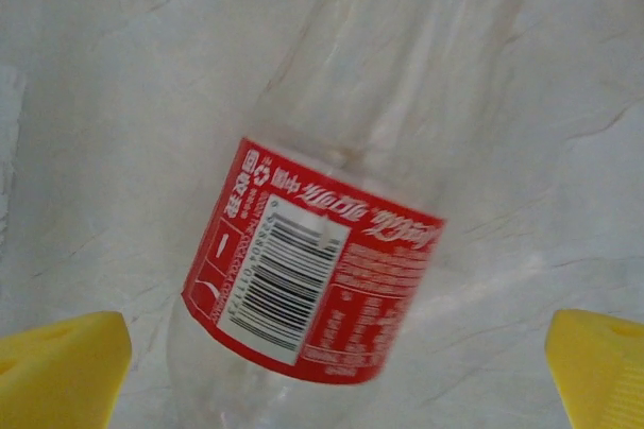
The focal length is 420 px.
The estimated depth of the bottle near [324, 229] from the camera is 9.1 cm.
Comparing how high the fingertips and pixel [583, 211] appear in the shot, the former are lower.
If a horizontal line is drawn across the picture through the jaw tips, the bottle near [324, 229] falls above it.
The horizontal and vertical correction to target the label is 0.7 cm left and 1.2 cm up.
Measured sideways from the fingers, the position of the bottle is 0.3 cm left.
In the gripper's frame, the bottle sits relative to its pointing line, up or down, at 2.2 cm up.
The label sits 9.1 cm from the camera.
